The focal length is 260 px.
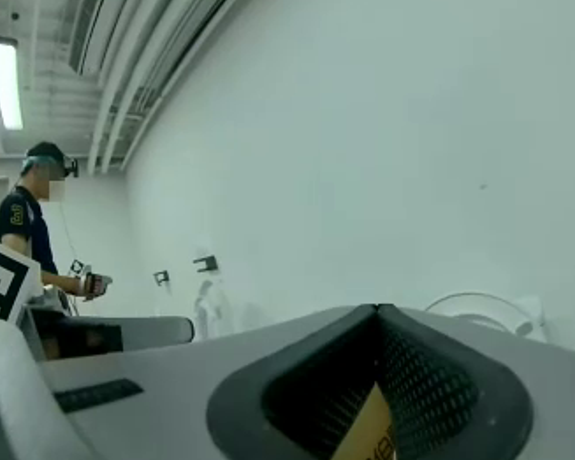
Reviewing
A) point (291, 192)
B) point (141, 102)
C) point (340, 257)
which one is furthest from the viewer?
point (141, 102)

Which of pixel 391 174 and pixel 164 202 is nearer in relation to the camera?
pixel 391 174

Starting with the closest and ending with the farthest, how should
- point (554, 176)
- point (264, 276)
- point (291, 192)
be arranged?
point (554, 176) < point (291, 192) < point (264, 276)

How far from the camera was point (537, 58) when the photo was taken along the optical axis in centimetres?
40.9

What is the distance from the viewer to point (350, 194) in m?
0.977

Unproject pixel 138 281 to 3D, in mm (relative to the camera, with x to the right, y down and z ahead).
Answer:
(-2060, 741, 3736)

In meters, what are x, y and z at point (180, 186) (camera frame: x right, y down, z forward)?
(-0.852, -0.313, 2.141)

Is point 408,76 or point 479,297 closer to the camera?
point 479,297

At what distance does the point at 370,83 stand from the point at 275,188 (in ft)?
2.181

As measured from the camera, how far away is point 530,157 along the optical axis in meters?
0.499

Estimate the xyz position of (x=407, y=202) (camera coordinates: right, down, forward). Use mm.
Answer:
(390, -83, 814)

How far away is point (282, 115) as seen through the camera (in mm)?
1184

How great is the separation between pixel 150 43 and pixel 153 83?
1.896ft

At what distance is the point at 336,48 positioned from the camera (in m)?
0.901

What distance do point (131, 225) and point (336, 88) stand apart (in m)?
3.427

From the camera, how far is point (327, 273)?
3.729ft

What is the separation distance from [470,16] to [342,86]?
536 mm

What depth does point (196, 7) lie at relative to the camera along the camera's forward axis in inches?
55.16

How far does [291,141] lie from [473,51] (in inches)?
32.64

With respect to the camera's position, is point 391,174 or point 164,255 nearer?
point 391,174

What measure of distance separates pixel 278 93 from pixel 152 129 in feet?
6.319

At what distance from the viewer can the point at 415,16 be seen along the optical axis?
0.642 metres

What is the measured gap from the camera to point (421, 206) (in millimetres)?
779
